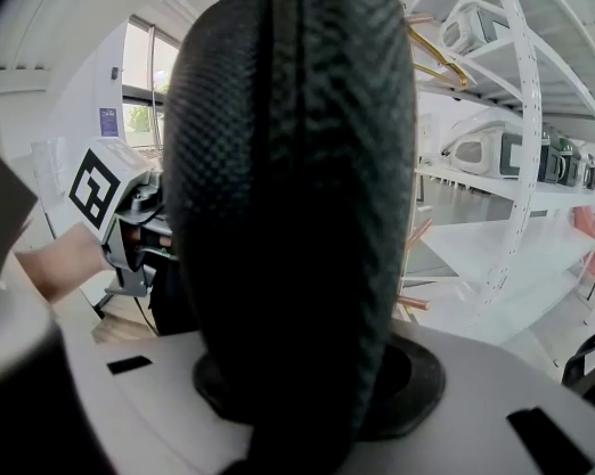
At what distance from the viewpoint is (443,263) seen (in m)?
0.61

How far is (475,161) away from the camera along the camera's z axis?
0.37 m

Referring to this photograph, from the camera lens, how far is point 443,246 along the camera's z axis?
695 mm

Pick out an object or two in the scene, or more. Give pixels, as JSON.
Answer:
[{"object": "backpack", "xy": [294, 195]}]

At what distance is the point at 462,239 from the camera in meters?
0.69

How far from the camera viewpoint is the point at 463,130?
0.39m
